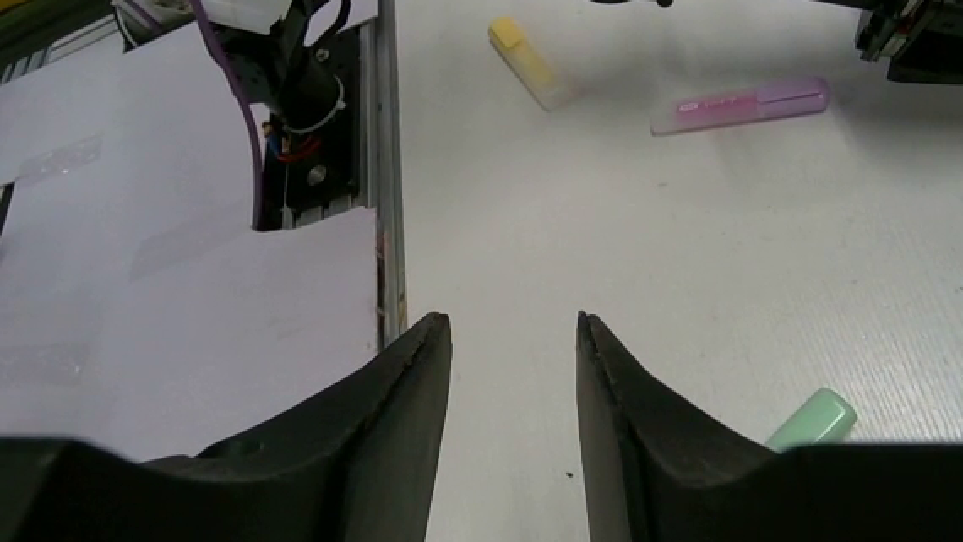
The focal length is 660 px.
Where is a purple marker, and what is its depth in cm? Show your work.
Position in the image: (805, 95)
Edge pixels: (654, 118), (828, 93)
Apparent size = sqrt((828 - 654)^2 + (118 - 93)^2) = 176 px
Physical size: about 11.8 cm
Distance from the camera = focal length * physical size / apparent size = 660 * 11.8 / 176 = 44.3 cm
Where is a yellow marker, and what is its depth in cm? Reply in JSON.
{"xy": [509, 39], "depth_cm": 56.3}
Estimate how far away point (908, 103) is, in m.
0.42
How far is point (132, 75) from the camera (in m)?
0.80
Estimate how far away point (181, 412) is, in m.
0.52
